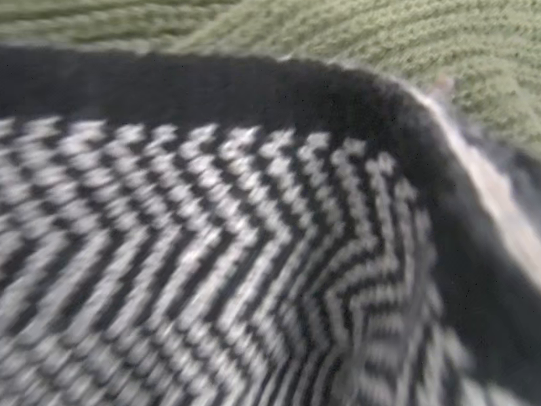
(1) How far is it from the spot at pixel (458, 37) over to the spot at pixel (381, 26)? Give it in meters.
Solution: ~0.03 m
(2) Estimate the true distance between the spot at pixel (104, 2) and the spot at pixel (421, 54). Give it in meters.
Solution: ~0.11 m
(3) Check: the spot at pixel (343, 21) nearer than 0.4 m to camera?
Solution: yes
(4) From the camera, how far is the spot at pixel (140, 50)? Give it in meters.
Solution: ~0.13 m
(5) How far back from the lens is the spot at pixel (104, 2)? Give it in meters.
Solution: ~0.12 m
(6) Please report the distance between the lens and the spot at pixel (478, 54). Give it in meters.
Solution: ~0.18 m
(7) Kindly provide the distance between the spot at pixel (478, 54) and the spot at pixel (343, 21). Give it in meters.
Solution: ~0.06 m
